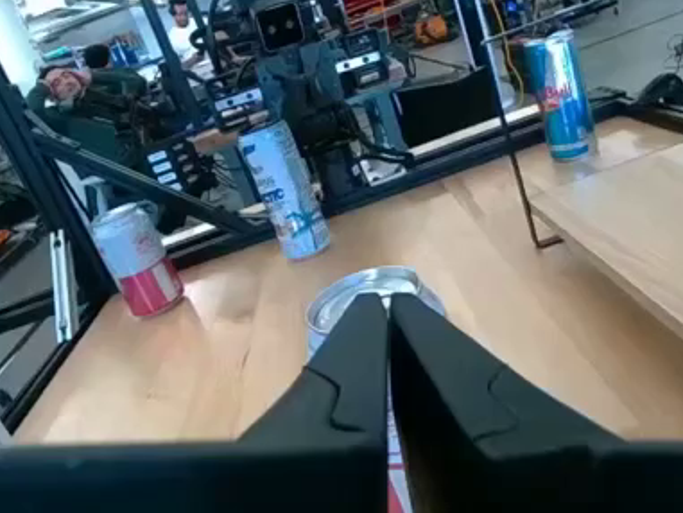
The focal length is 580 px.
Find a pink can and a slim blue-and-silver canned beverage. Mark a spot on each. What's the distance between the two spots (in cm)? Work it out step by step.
Pink can: pixel (128, 241), depth ≈ 65.2 cm
Slim blue-and-silver canned beverage: pixel (268, 147), depth ≈ 62.2 cm
Gap across the image ≈ 18.9 cm
Depth gap = 65.2 - 62.2 = 3.0 cm
Total distance = √(gap across the image² + depth gap²) = √(18.9² + 3.0²) = 19.1 cm
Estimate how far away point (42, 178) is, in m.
0.76
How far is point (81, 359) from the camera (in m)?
0.63
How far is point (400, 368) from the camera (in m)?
0.09
